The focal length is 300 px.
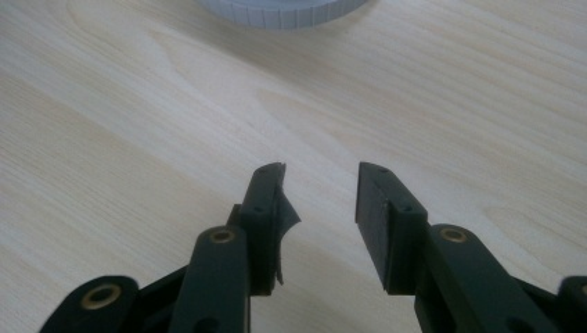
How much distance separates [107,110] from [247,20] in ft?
0.328

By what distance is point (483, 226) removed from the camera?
0.154m

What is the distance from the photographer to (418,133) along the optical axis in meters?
0.169

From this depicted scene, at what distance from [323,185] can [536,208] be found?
0.112m

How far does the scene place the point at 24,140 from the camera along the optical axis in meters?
0.171

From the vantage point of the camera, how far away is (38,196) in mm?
162

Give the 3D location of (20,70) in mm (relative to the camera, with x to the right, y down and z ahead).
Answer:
(-168, -59, 184)

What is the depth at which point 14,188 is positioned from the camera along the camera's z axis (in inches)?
6.42

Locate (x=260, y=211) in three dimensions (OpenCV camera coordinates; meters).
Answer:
(-0.008, 0.011, 0.076)

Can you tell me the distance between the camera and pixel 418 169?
0.534 feet

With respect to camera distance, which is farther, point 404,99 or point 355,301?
point 404,99

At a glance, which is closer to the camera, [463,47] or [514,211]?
[514,211]

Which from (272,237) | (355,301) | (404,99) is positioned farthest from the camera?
(404,99)

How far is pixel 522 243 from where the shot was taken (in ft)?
0.496

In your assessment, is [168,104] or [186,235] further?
[168,104]

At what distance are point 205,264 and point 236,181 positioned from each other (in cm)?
10.3

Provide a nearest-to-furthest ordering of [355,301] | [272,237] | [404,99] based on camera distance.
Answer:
[272,237] < [355,301] < [404,99]

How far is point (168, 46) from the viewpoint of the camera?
0.187 m

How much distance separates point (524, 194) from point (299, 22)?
0.526 ft

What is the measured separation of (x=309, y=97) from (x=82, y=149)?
13.2 centimetres

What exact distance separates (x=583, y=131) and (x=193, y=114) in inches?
8.73

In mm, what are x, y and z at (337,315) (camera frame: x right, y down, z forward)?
(21, 71, 143)

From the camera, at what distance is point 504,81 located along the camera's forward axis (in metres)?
0.178
